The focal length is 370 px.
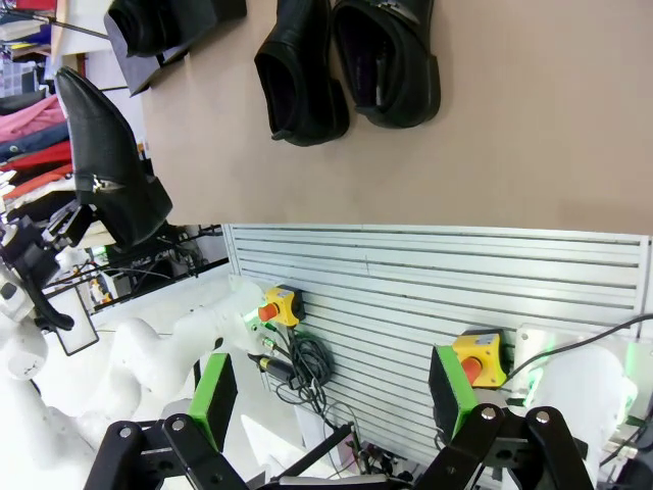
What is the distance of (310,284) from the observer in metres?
0.85

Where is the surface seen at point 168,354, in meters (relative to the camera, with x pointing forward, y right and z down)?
(0.784, -0.362, 0.234)

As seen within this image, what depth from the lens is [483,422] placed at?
0.09 m

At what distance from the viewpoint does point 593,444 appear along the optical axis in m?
0.36

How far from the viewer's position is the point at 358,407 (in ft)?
2.87

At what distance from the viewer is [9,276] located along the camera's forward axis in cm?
33.5

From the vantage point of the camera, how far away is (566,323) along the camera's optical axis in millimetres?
454

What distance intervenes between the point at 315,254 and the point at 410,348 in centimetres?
28.2

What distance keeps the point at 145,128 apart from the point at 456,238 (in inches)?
34.26

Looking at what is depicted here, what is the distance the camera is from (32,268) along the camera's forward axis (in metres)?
0.36

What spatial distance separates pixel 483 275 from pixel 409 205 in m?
0.20

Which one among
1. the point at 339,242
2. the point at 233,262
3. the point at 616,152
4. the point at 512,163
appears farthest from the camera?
the point at 233,262

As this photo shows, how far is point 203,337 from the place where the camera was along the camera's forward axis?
858 mm

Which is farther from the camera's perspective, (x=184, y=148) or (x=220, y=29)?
(x=184, y=148)

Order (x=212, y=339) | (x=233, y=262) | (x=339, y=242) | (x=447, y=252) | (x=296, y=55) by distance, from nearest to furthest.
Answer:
(x=296, y=55)
(x=447, y=252)
(x=339, y=242)
(x=212, y=339)
(x=233, y=262)

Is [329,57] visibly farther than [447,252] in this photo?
No

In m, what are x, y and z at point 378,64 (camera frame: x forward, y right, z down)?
(0.324, 0.050, -0.182)

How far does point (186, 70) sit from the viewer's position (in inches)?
27.32

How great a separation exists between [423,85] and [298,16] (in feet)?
0.62

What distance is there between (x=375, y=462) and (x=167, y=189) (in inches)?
36.95

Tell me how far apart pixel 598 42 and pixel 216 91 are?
62.3 cm

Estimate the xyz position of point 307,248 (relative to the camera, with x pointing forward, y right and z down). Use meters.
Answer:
(0.814, -0.040, -0.011)

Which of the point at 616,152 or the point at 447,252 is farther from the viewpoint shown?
the point at 447,252
